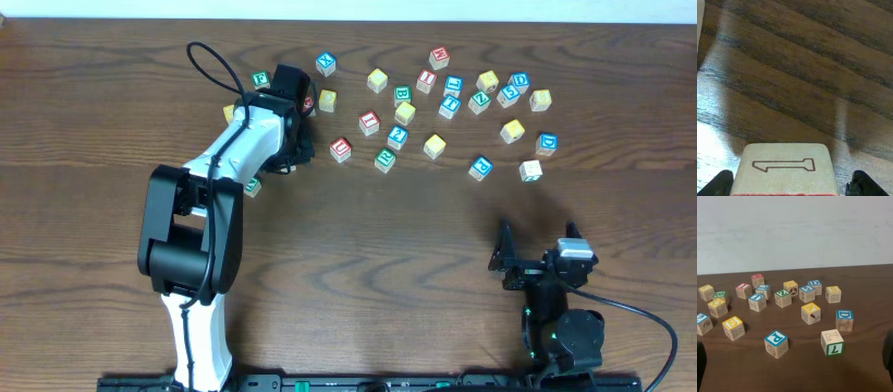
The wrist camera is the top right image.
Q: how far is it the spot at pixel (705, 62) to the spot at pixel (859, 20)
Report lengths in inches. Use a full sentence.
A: The spot at pixel (859, 20) lies at a distance from the spot at pixel (705, 62) of about 2.1 in.
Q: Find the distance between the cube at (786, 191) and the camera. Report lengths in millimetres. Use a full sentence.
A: In this image, the depth of the cube at (786, 191) is roughly 79 mm.
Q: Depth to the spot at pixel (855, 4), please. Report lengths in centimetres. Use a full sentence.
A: Seen from the camera, the spot at pixel (855, 4) lies at a depth of 9.3 cm.
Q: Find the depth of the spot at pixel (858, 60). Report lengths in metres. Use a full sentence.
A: The z-distance from the camera to the spot at pixel (858, 60) is 0.099 m.
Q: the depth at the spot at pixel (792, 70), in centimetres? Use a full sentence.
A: Measured from the camera, the spot at pixel (792, 70) is 9.9 cm away.
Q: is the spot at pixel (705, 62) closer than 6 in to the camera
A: Yes
